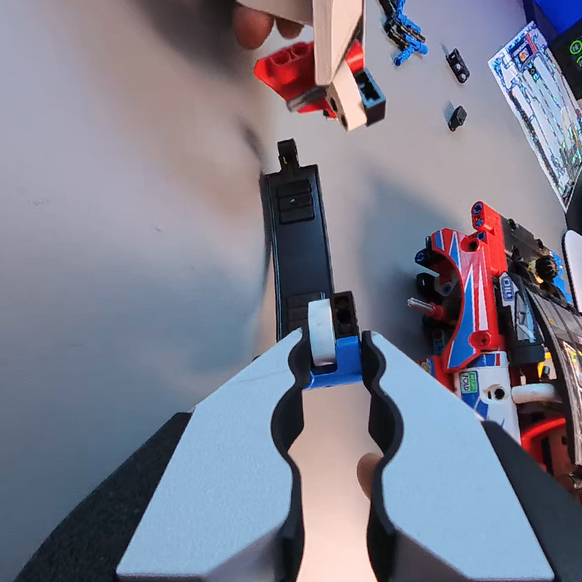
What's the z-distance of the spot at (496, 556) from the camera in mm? 55
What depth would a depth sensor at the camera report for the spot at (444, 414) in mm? 88
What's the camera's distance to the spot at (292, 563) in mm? 66
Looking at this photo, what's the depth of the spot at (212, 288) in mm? 168
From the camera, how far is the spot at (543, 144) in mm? 437
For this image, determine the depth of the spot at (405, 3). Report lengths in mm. 345
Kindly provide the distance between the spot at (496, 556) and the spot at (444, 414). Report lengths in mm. 35
